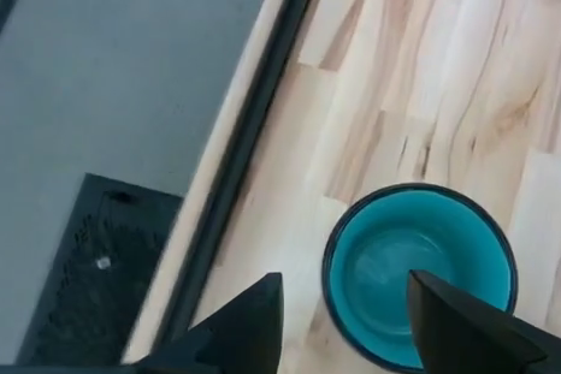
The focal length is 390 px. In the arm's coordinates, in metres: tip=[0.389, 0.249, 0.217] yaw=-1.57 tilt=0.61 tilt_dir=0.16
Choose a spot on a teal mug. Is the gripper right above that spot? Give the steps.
Teal mug: pixel (417, 226)
Where the gripper would land: (350, 311)
Offset right in the picture ≈ 0.053 m
Offset up in the picture ≈ 0.062 m
Picture right, in the arm's axes = (cos(yaw), sin(yaw)) = (cos(-1.57), sin(-1.57)) = (0.001, -1.000)
Picture up, in the arm's axes = (-sin(yaw), cos(yaw)) = (1.000, 0.001)
Move = offset right × picture right + offset up × picture up = 0.053 × (0.001, -1.000) + 0.062 × (1.000, 0.001) = (0.062, -0.053) m
New position = tip + move = (0.389, 0.249) + (0.062, -0.053) = (0.451, 0.196) m
Distance to move = √(0.062² + (-0.053)²) = 0.082 m
Lined up (within 0.02 m)? 0.082 ≥ 0.02, so no
